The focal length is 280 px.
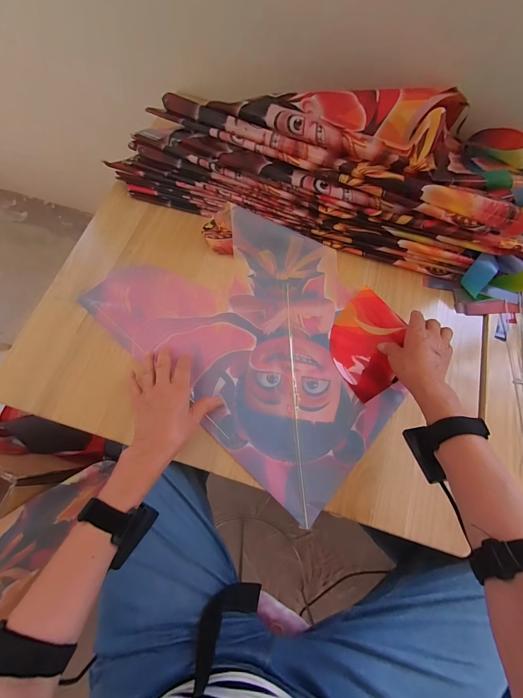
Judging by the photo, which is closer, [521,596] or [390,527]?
[521,596]

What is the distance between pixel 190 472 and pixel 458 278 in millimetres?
592

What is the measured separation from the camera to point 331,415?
1.491 ft

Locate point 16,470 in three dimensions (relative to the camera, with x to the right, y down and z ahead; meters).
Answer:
(-0.465, 0.231, 0.533)

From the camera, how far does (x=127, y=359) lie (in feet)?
1.541

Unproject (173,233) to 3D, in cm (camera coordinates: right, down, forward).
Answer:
(-17.2, -22.8, 55.4)

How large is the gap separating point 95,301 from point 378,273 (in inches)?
20.71

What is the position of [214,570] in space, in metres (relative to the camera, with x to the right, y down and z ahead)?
(-0.067, 0.315, 0.400)

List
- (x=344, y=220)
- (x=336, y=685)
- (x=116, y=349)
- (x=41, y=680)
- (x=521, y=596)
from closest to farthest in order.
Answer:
(x=521, y=596)
(x=41, y=680)
(x=336, y=685)
(x=116, y=349)
(x=344, y=220)

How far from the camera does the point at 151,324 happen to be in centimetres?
49.2

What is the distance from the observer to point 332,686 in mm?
333

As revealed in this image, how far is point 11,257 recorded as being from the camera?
3.712 ft

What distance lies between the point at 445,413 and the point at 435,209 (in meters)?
0.350

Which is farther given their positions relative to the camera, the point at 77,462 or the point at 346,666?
the point at 77,462

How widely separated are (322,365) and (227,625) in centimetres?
37.9

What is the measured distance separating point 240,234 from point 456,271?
0.408 metres

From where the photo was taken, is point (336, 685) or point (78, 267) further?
point (78, 267)

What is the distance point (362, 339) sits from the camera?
49.0cm

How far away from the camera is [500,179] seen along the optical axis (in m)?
0.500

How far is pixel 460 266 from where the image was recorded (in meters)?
0.512

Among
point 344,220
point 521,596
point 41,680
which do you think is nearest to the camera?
point 521,596

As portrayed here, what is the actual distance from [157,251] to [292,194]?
0.277 meters

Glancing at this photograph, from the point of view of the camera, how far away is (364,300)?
0.507 metres
